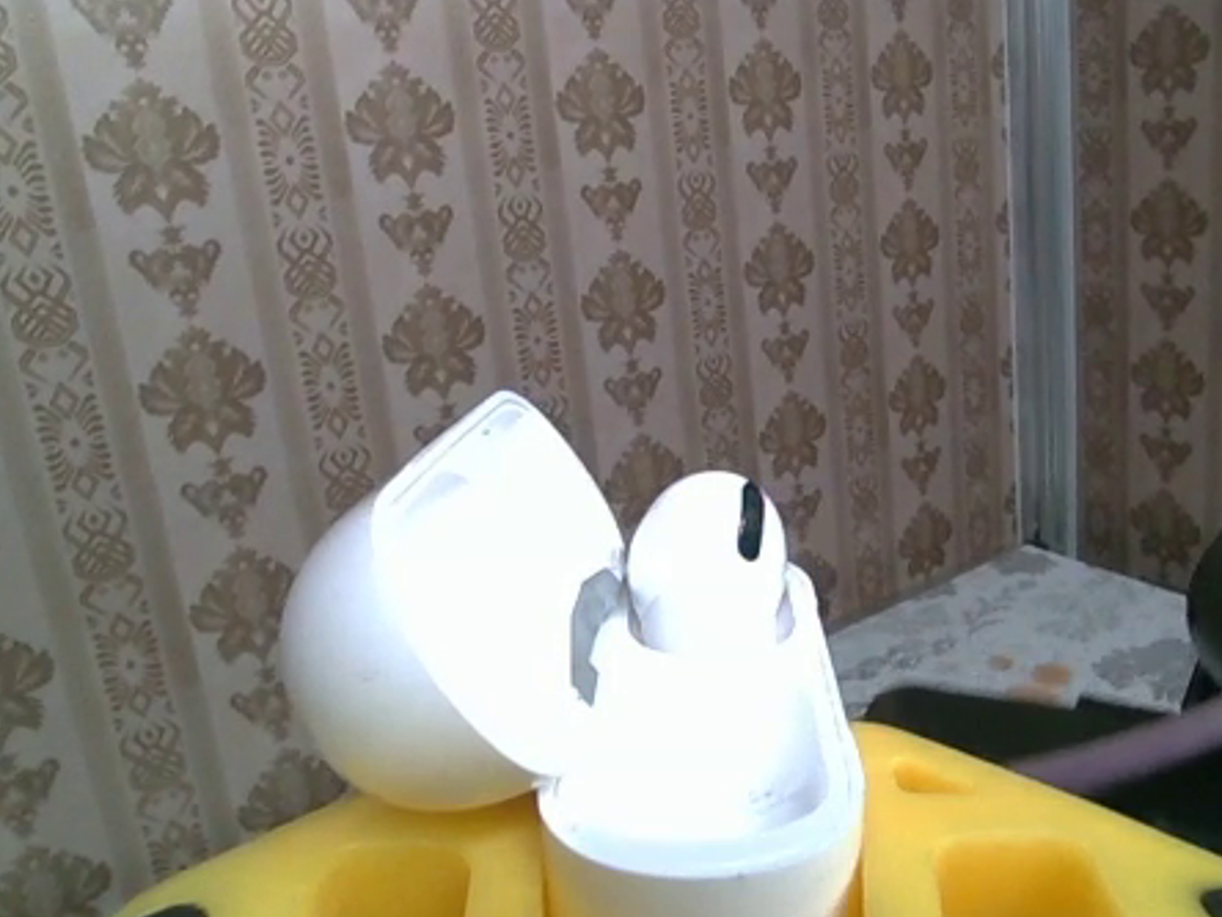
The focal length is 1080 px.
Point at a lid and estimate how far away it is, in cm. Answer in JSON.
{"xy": [430, 612], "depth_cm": 6.2}
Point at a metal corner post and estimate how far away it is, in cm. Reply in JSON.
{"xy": [1060, 469], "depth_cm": 101.2}
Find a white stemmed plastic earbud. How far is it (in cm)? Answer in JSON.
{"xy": [705, 571], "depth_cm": 8.8}
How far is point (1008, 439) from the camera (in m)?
1.022
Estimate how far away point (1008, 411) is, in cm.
101.5
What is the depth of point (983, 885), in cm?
6.9
